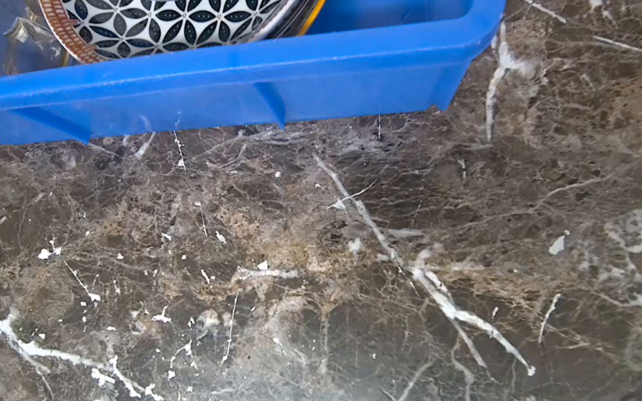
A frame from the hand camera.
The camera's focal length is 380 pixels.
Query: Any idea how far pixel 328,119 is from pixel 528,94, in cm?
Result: I'd say 12.0 centimeters.
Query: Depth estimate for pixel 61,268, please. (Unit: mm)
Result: Looks like 275 millimeters.
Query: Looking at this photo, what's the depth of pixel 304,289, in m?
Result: 0.244 meters.
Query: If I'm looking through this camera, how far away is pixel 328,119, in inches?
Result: Its depth is about 10.2 inches.
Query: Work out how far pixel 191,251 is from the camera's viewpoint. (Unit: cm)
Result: Around 26.0 centimeters.
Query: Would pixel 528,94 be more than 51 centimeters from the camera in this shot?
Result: No
